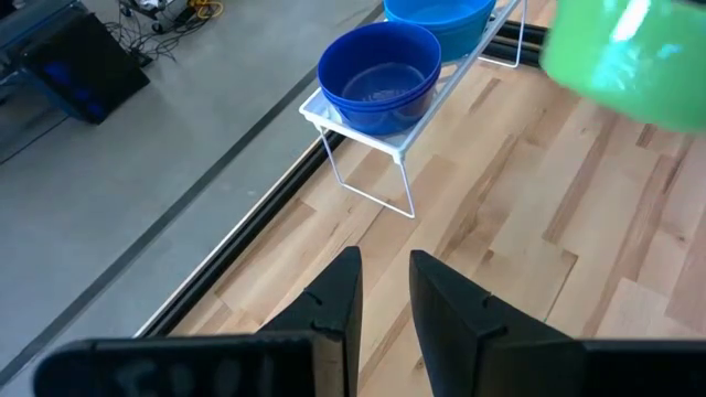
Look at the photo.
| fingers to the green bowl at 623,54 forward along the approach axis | 6 cm. |
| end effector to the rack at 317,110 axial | 31 cm. |
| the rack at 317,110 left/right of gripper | Left. |
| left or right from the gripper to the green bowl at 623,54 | Right. |
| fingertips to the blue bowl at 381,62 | 34 cm. |
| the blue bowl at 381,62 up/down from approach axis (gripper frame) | Up 7 cm. |
